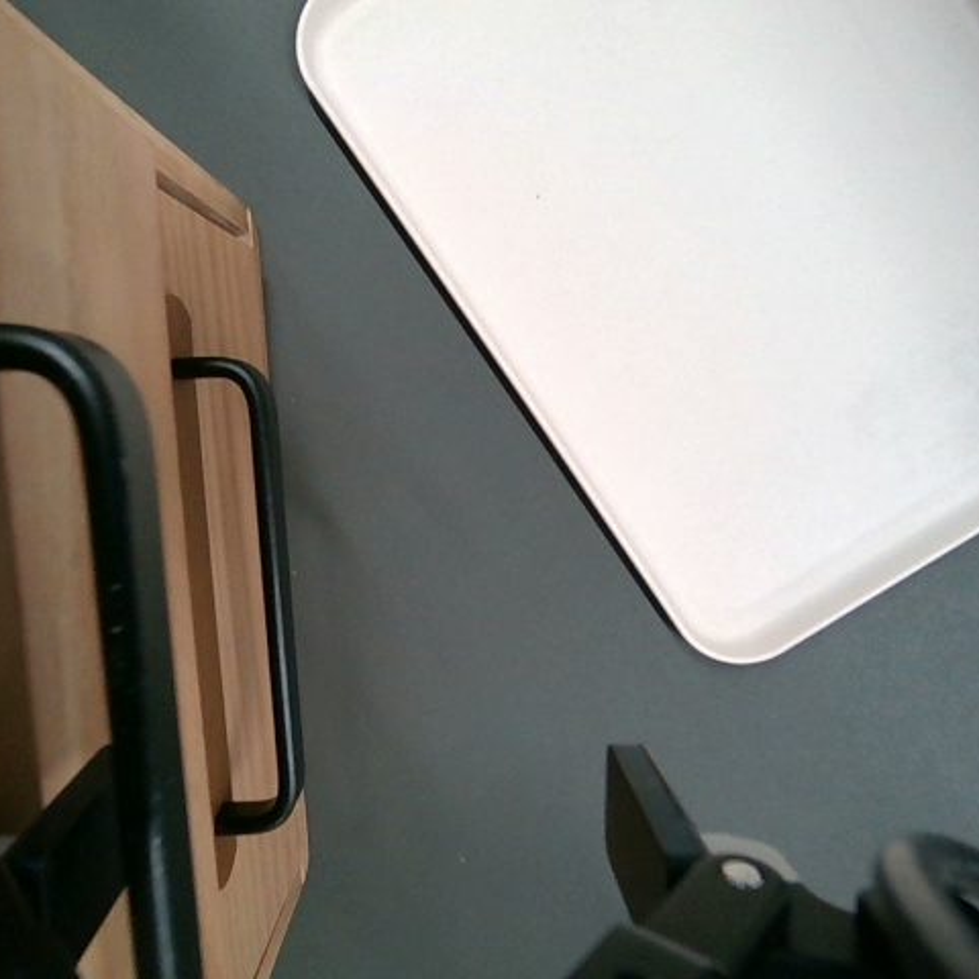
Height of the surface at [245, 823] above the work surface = 13.4 cm
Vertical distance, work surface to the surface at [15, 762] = 25.4 cm
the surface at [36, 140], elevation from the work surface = 21.3 cm
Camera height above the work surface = 38.5 cm
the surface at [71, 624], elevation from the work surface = 22.7 cm
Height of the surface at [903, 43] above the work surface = 0.0 cm
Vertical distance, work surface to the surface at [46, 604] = 23.6 cm
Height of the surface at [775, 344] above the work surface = 0.0 cm
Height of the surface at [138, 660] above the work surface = 27.2 cm
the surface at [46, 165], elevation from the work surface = 21.1 cm
